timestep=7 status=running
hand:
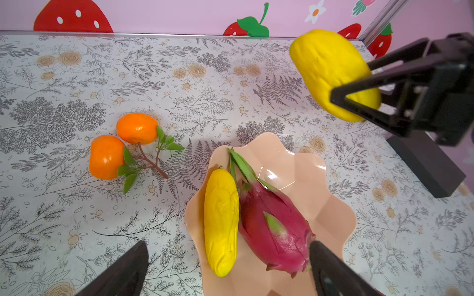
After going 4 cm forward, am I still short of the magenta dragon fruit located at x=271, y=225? yes
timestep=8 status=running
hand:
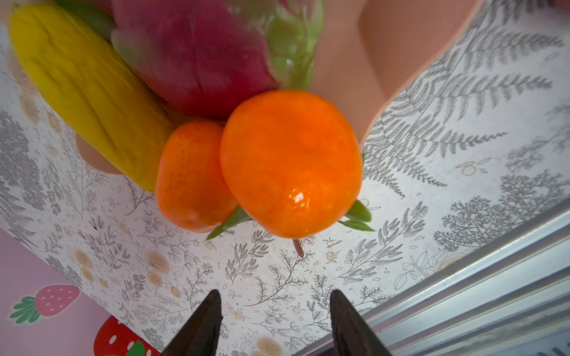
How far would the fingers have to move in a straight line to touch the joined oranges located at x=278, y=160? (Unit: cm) roughly 6.3 cm
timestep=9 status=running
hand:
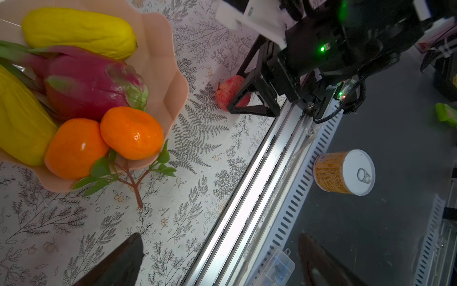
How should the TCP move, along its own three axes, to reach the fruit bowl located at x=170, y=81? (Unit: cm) left: 7.1 cm, up: 6.6 cm, forward: 18.2 cm
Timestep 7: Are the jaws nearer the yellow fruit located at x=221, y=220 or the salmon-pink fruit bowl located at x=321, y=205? the yellow fruit
